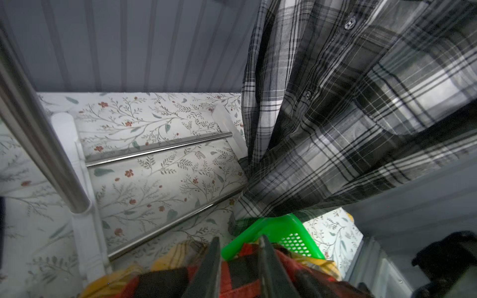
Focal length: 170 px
Compute the distance along the gripper's forward axis from the finger tips to the grey-black-white plaid shirt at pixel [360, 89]. Around 16.8 centimetres.
what's the side-to-side gap from the fingers to the grey-black-white plaid shirt 16.2 centimetres to the right.
